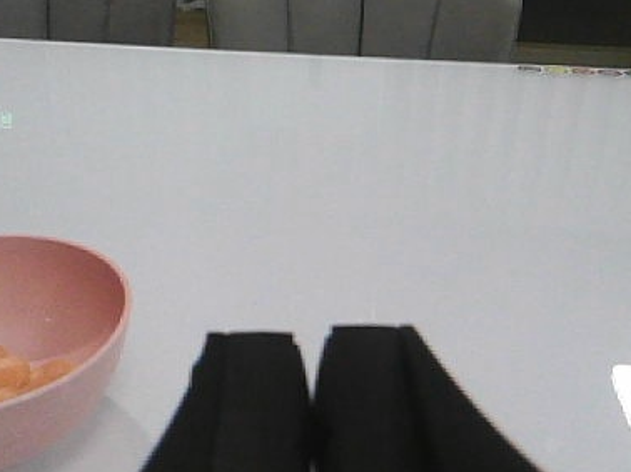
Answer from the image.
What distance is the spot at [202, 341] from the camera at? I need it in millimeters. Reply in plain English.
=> The camera is separated from the spot at [202, 341] by 430 mm.
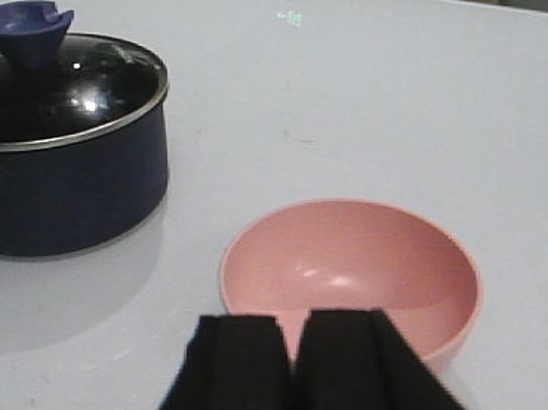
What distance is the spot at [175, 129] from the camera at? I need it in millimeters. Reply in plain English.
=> The camera is separated from the spot at [175, 129] by 615 mm.
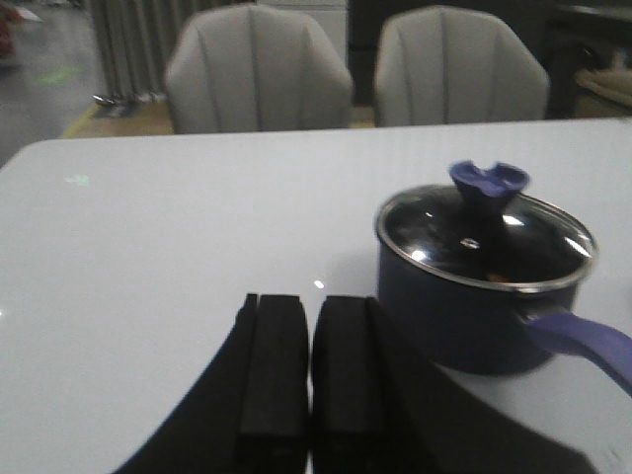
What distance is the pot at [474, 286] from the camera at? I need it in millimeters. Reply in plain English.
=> The camera is separated from the pot at [474, 286] by 324 mm.
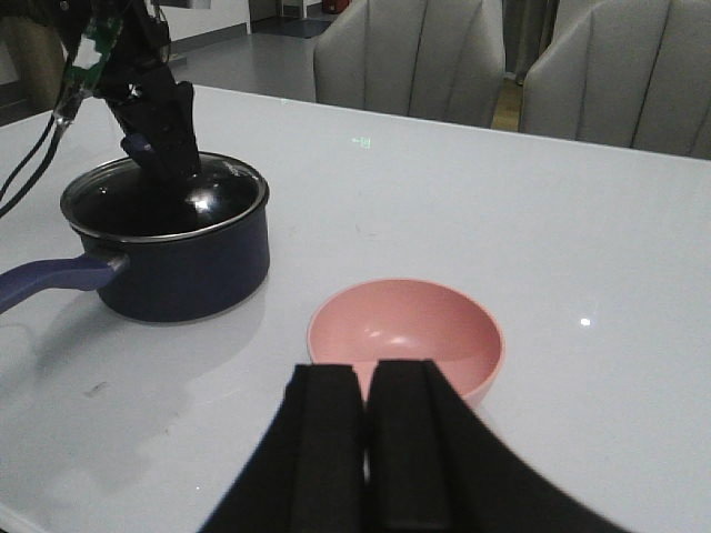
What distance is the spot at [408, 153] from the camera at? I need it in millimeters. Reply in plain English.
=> The camera is separated from the spot at [408, 153] by 802 mm.
